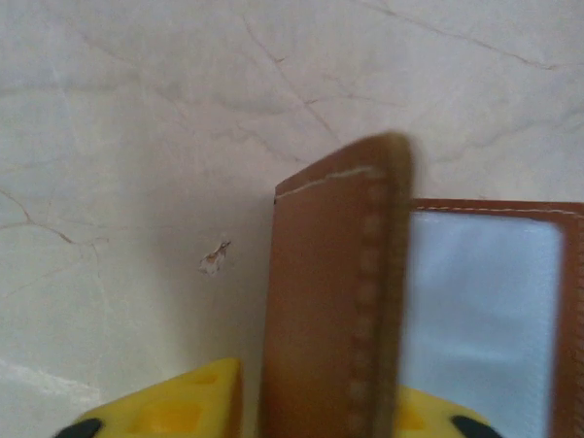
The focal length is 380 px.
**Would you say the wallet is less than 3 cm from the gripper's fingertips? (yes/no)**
no

